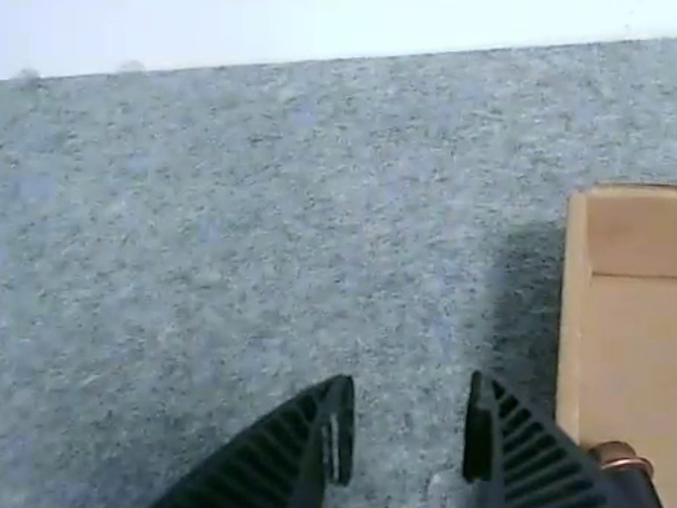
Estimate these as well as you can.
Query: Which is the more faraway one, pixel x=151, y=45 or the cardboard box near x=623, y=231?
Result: pixel x=151, y=45
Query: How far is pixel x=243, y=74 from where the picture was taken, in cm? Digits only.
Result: 37.6
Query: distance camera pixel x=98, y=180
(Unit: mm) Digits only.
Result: 329
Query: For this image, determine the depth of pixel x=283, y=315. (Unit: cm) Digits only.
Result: 25.2
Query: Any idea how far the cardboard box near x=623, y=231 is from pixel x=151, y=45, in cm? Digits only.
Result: 28.0
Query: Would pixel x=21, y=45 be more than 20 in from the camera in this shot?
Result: no
